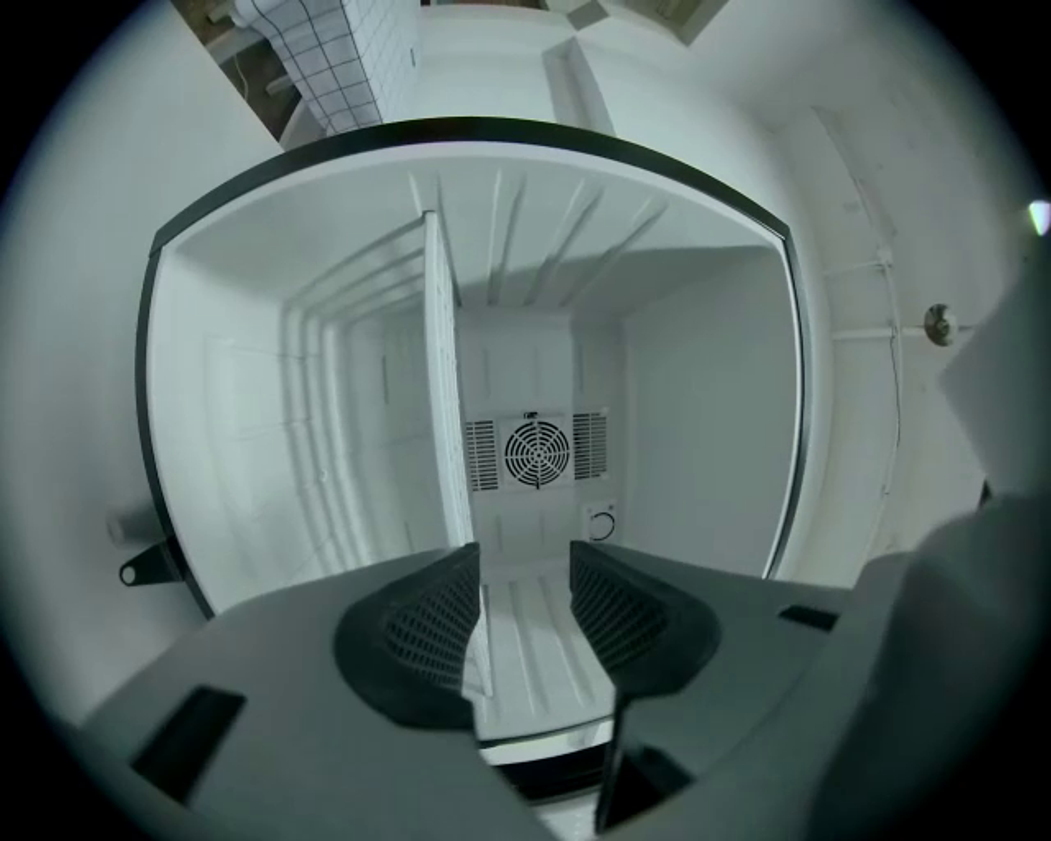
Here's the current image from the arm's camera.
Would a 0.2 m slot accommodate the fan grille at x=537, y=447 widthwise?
yes
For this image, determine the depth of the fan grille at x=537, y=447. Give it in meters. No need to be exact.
roughly 0.31 m
